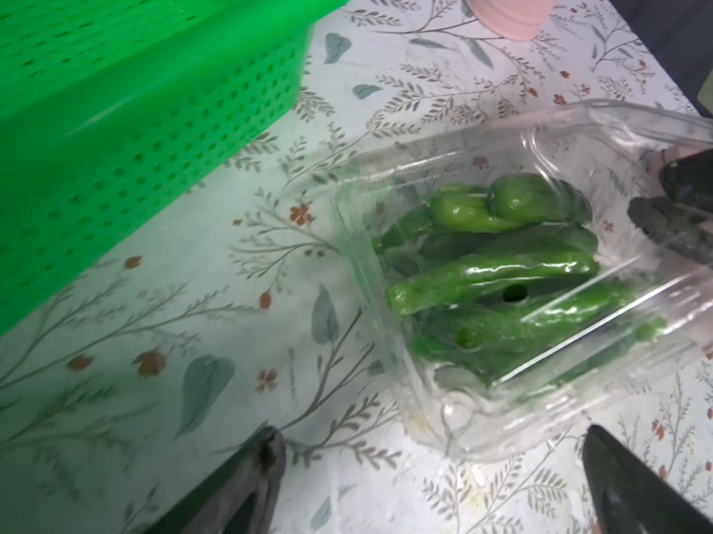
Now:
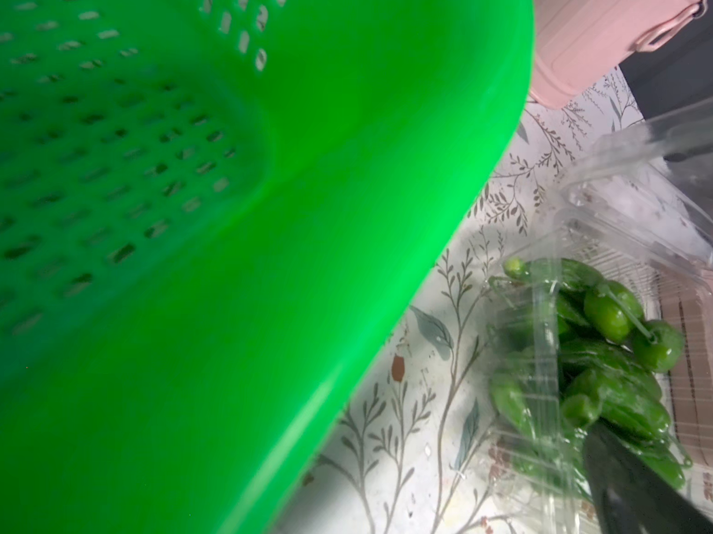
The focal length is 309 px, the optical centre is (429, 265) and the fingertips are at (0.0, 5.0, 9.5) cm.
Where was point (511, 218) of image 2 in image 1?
[475, 121]
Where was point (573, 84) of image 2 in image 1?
[530, 13]
